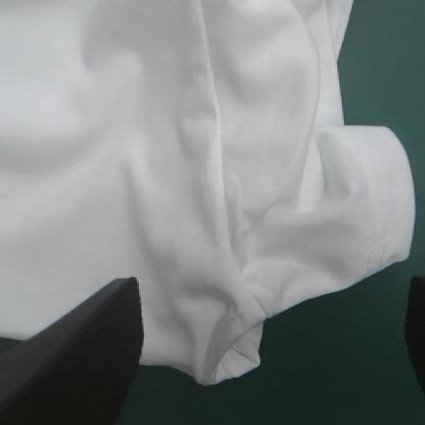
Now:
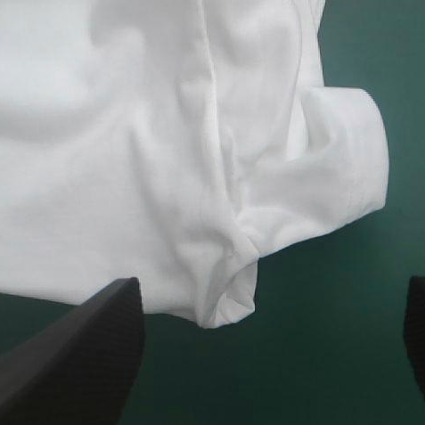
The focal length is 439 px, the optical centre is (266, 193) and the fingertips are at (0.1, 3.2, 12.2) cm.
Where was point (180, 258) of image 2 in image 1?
[178, 314]
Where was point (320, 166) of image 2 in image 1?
[337, 218]
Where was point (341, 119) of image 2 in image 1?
[362, 165]
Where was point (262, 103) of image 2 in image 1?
[273, 148]
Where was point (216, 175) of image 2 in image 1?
[219, 225]
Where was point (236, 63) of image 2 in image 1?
[244, 102]
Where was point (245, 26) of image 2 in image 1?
[254, 61]
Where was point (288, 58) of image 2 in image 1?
[303, 98]
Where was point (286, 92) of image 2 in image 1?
[300, 137]
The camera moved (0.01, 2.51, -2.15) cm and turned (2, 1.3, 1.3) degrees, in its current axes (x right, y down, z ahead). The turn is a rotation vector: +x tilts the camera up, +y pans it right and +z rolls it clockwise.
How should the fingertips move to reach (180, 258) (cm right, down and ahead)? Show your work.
Match in image 1: (178, 314)
Lens distortion: small
With the camera's turn undone = (178, 314) rotated by (-2, -1.3, -1.3) degrees = (170, 333)
Parallax in y = 333 - 258 = 75 px
Pixels from centre = 333 - 193 = 140 px
Depth = (focal length * move down - pixels from centre * move ahead) / parallax = (439 * 2.51 - 140 * (-2.15)) / 75 = (1101.89 - (-301)) / 75 = 1402.89 / 75 = 18.7 cm
Right of the camera = (x - centre x) * depth / focal length = (180 - 266) * 18.7 / 439 = -3.7 cm
Down from the camera = (y - centre y) * depth / focal length = (258 - 193) * 18.7 / 439 = 2.8 cm
Offset = (right, down, depth) - fingertips = (-3.7, 2.8, 18.7) - (0.1, 3.2, 12.2) = (-3.8, -0.4, 6.5) cm
If I closed now, would that point be between the fingertips? no
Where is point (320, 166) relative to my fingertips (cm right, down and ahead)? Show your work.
Match in image 1: (337, 218)
Lens distortion: small
With the camera's turn undone = (337, 218) rotated by (-2, -1.3, -1.3) degrees = (328, 232)
Parallax in y = 232 - 166 = 66 px
Pixels from centre = 232 - 193 = 39 px
Depth = (focal length * move down - pixels from centre * move ahead) / parallax = (439 * 2.51 - 39 * (-2.15)) / 66 = (1101.89 - (-83.85)) / 66 = 1185.74 / 66 = 18.0 cm
Right of the camera = (x - centre x) * depth / focal length = (320 - 266) * 18.0 / 439 = 2.2 cm
Down from the camera = (y - centre y) * depth / focal length = (166 - 193) * 18.0 / 439 = -1.1 cm
Offset = (right, down, depth) - fingertips = (2.2, -1.1, 18.0) - (0.1, 3.2, 12.2) = (2.1, -4.3, 5.8) cm
If I closed now, would that point be between the fingertips? no
